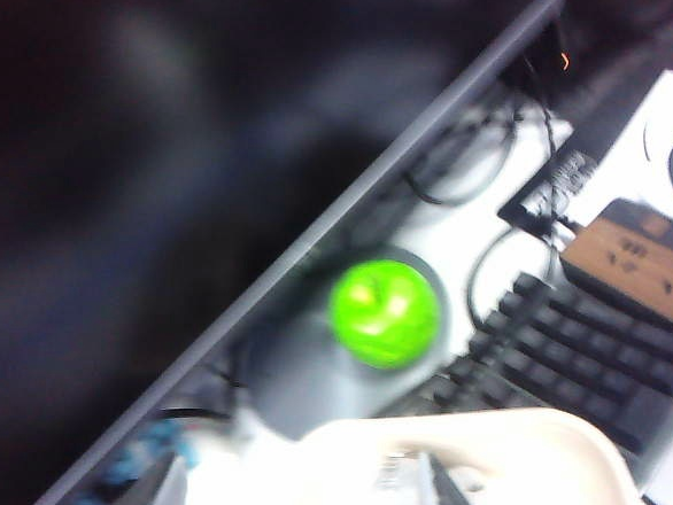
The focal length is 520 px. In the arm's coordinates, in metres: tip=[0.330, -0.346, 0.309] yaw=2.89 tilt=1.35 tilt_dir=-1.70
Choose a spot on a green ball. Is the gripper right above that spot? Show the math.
Green ball: at (384, 307)
Where the gripper would land: below the image
Error right in the image ≈ -0.062 m
Error up in the image ≈ 0.199 m
Image right, in the arm's axes = (cos(yaw), sin(yaw)) = (cos(2.89), sin(2.89)) = (-0.969, 0.249)
Image up, in the arm's axes = (-sin(yaw), cos(yaw)) = (-0.249, -0.969)
Move = error right · image right + error up · image up = -0.062 · (-0.969, 0.249) + 0.199 · (-0.249, -0.969) = (0.011, -0.208) m
New position = tip + move = (0.330, -0.346) + (0.011, -0.208) = (0.341, -0.554) m
Length of the move = √(0.011² + (-0.208)²) = 0.208 m
Lined up (within 0.02 m)? 0.208 ≥ 0.02, so no
